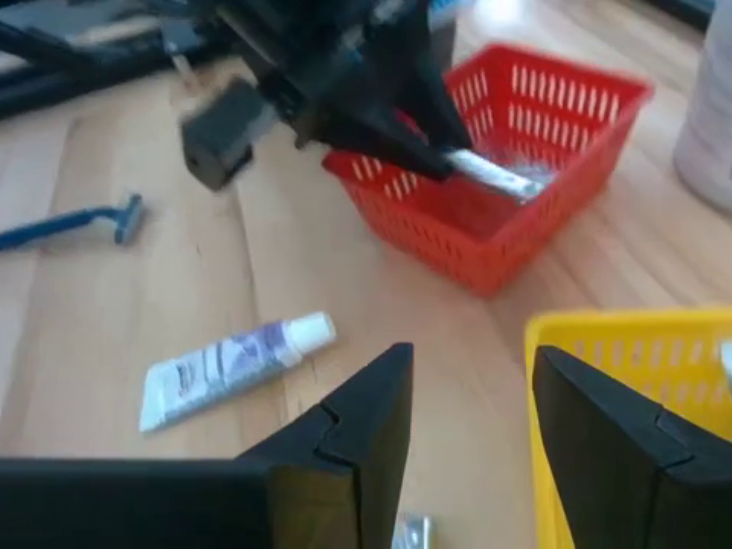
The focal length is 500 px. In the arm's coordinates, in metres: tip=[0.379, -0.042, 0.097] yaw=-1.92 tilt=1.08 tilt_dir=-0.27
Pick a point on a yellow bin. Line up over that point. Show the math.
Yellow bin: pixel (670, 343)
Where the gripper would land: (506, 508)
Offset right in the picture ≈ 0.065 m
Offset up in the picture ≈ 0.042 m
Picture right, in the arm's axes = (cos(yaw), sin(yaw)) = (cos(-1.92), sin(-1.92)) = (-0.342, -0.940)
Picture up, in the arm's axes = (-sin(yaw), cos(yaw)) = (0.940, -0.342)
Move = offset right × picture right + offset up × picture up = 0.065 × (-0.342, -0.940) + 0.042 × (0.940, -0.342) = (0.017, -0.075) m
New position = tip + move = (0.379, -0.042) + (0.017, -0.075) = (0.396, -0.117) m
Length of the move = √(0.017² + (-0.075)²) = 0.077 m
Lined up to begin with (within 0.02 m)? 0.077 ≥ 0.02, so no
